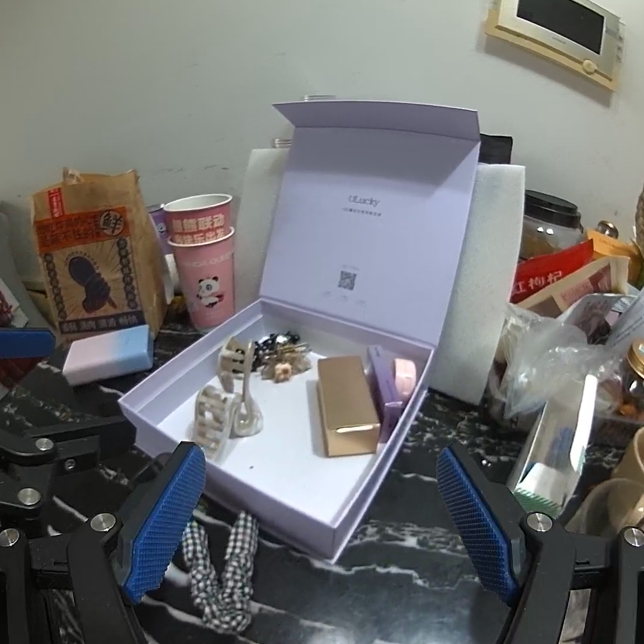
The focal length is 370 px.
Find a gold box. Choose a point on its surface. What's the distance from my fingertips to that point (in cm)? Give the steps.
Where the fingertips would meet: pixel (325, 447), depth ≈ 12.9 cm
Gold box: pixel (350, 417), depth ≈ 31.0 cm
Forward = object depth − fingertip depth = 31.0 − 12.9 = 18.1 cm
Right of the fingertips ≈ 2.3 cm
Down from the fingertips ≈ 2.4 cm
Total distance = √(forward² + right² + down²) = √(18.1² + 2.3² + 2.4²) = 18.4 cm
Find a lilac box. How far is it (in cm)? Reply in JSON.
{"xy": [369, 219], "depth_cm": 37.4}
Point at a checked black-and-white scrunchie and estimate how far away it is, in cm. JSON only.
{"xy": [225, 601], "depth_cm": 19.0}
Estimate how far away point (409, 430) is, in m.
0.352
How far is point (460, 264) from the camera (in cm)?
34.3
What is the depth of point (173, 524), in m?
0.087
